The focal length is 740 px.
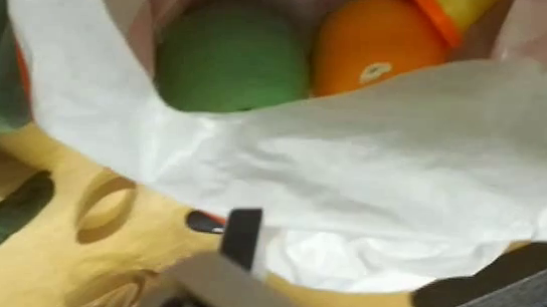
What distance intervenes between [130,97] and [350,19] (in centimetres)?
17.8

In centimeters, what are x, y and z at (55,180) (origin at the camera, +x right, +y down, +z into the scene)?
(-13.1, 1.6, 45.8)

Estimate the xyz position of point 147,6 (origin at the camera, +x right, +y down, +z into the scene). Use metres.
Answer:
(-0.063, -0.074, 0.373)

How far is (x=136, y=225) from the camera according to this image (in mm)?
489

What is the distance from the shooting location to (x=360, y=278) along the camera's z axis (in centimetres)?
37.2

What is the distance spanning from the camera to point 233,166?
0.863ft

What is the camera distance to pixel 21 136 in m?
0.435

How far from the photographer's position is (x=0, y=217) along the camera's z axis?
401mm

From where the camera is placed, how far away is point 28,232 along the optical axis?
18.91 inches

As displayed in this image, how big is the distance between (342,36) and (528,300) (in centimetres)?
29.8

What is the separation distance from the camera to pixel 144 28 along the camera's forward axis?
1.222ft

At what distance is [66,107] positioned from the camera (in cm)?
25.3

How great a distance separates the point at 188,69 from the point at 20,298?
0.237 meters

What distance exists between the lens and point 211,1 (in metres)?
0.391

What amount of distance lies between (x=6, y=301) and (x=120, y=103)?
316 mm

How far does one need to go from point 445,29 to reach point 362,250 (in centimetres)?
12.6

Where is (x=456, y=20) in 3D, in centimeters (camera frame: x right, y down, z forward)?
(9.7, -7.1, 38.5)
